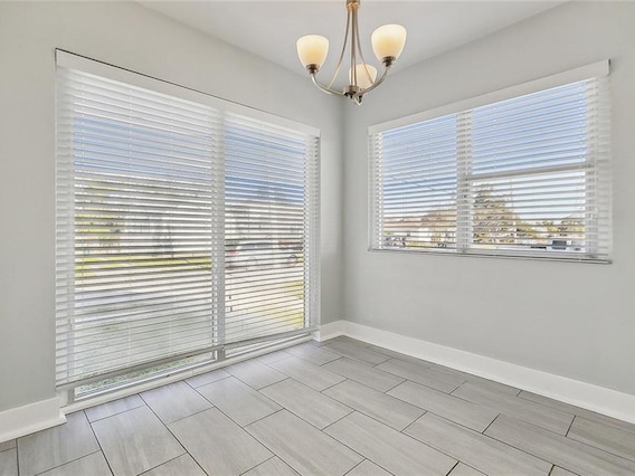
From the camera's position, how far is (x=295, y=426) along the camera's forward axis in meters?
2.02

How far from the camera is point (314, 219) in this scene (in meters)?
3.62

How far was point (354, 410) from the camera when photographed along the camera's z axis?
2.22m

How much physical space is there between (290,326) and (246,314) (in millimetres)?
577

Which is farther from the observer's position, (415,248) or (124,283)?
(415,248)

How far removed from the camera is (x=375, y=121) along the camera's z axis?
3.54 m

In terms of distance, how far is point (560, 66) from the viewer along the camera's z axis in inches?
96.1

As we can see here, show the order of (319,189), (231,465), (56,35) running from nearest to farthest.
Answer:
1. (231,465)
2. (56,35)
3. (319,189)

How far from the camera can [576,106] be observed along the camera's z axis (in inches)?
93.8

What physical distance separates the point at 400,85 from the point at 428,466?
3091 millimetres

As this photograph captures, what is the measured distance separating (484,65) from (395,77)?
832mm

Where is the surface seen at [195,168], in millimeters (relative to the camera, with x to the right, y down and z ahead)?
(-972, -553, 2622)

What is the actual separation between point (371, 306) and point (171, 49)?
9.65 ft

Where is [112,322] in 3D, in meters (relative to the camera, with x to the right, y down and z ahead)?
(-1.40, 0.57, 2.23)

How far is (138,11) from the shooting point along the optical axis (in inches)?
90.7

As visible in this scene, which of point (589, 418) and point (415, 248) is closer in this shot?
point (589, 418)

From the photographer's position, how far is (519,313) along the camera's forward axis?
2.63 meters

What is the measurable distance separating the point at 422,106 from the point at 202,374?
3046 millimetres

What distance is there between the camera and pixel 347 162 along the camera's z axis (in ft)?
12.5

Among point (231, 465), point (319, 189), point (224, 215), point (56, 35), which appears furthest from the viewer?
point (319, 189)

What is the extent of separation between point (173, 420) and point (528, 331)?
255cm

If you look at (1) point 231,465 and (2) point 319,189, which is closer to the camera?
(1) point 231,465

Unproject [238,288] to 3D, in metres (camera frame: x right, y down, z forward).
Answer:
(-0.70, 0.45, 2.95)
